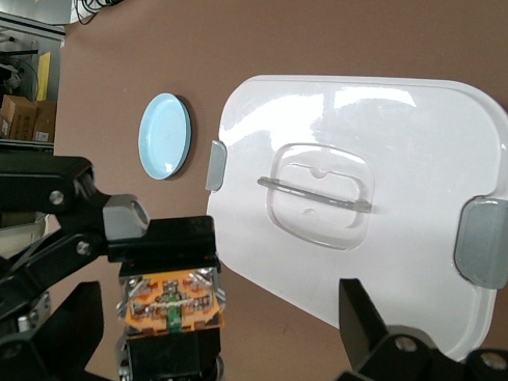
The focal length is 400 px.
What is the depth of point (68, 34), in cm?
135.3
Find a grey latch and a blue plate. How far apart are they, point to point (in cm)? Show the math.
Grey latch: pixel (489, 219), depth ~ 29.0 cm
Blue plate: pixel (164, 138), depth ~ 86.0 cm
Difference across the image ~ 35.7 cm
Depth difference = 86.0 - 29.0 = 57.0 cm
Straight-line distance = sqrt(difference across the image**2 + depth difference**2) = sqrt(35.7**2 + 57.0**2) = 67.3 cm
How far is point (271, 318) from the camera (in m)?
0.621
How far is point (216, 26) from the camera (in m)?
0.785
